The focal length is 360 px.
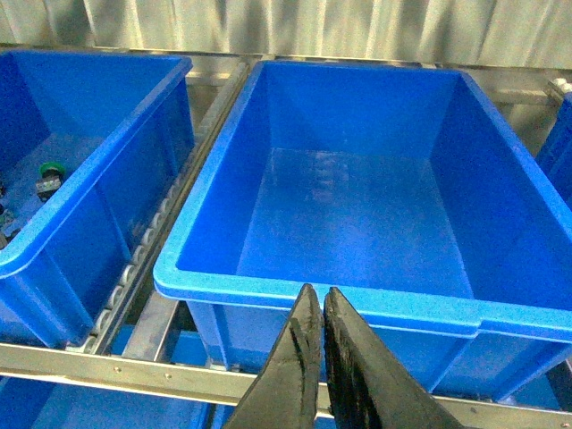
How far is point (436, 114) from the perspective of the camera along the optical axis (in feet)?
2.118

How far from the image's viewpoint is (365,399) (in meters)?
0.064

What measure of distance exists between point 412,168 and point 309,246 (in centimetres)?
29.2

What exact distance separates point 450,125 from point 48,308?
0.627 metres

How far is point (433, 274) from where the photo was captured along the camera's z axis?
0.486 m

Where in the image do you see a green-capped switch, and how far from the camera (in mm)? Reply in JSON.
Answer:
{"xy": [50, 174], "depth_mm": 609}

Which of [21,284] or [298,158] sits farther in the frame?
[298,158]

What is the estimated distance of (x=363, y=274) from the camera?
0.487 m

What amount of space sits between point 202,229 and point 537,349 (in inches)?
12.05

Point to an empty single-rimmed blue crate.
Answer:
(357,299)

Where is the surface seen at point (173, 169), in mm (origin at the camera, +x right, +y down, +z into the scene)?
(-182, -83, 584)

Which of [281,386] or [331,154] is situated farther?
[331,154]

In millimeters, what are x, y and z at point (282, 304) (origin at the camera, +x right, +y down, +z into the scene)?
(-1, 60, 254)

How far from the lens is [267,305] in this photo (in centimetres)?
25.7

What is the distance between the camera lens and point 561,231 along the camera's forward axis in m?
0.307

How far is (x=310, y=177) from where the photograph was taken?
0.654 meters

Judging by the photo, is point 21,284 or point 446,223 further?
point 446,223

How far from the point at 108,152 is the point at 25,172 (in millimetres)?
379

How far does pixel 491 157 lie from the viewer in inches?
17.66
